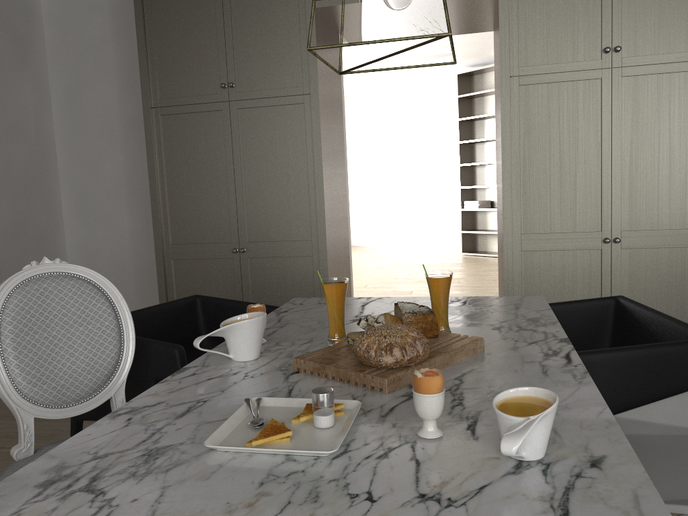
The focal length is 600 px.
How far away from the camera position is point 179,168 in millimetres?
3457

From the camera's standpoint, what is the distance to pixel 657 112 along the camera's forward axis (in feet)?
9.45

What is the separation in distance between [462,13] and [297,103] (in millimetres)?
1099

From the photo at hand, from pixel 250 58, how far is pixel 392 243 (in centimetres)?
643

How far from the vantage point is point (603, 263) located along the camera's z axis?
9.87 feet

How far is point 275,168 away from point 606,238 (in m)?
1.78

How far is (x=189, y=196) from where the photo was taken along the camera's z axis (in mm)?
3466

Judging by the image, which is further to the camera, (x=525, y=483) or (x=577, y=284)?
(x=577, y=284)

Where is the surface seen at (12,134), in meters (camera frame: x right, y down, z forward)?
(-2.11, -0.79, 3.80)

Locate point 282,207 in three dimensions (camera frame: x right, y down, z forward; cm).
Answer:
(-35, -28, 335)

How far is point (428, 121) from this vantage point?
28.5 ft

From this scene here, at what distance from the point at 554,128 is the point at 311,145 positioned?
4.15 feet

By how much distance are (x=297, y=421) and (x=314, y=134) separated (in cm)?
243

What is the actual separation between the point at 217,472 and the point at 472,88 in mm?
7840

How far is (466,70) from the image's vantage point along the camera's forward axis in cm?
769

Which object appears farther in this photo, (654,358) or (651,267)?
(651,267)

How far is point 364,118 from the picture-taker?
31.8 feet

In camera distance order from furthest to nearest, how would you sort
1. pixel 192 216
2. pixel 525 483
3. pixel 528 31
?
pixel 192 216, pixel 528 31, pixel 525 483

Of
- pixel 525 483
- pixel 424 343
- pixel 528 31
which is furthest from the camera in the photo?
pixel 528 31

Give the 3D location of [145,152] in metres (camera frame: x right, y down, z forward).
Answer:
(-1.35, -0.72, 4.05)

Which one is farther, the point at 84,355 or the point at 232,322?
the point at 84,355

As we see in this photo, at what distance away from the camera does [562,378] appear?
115cm

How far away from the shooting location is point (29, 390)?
1420 millimetres
